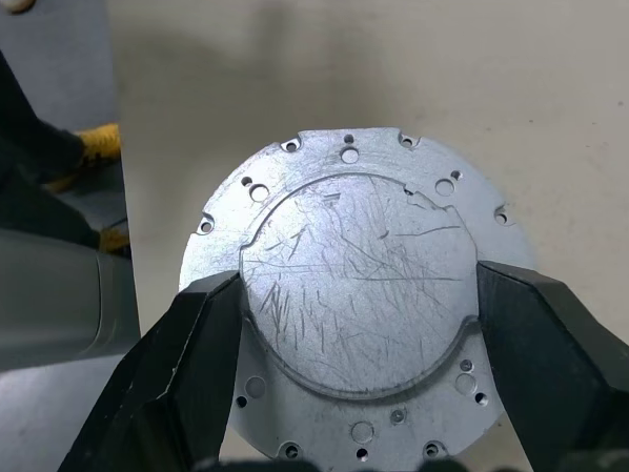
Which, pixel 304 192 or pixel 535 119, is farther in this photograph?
pixel 535 119

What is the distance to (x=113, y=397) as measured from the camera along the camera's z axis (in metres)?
0.058

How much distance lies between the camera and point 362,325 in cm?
9.3

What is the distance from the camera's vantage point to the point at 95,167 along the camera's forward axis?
0.825 metres

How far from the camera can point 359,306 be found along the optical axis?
0.094m

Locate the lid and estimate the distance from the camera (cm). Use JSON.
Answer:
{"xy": [358, 296], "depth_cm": 9.5}

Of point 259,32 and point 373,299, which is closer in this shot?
point 373,299

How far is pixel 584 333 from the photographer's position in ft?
0.217

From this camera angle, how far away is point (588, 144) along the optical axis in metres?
0.148

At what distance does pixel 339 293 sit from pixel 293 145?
0.135 ft

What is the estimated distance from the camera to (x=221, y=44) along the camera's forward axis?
170 mm

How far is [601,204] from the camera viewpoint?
5.52 inches

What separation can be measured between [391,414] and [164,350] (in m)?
0.051

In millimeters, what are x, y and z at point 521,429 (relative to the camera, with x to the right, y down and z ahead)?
(39, 37, 78)

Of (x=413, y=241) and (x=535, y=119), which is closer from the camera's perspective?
(x=413, y=241)

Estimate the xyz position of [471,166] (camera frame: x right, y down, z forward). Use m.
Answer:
(0.040, -0.018, 0.106)

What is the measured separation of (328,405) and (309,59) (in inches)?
5.17

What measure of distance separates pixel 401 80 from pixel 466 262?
0.298 feet
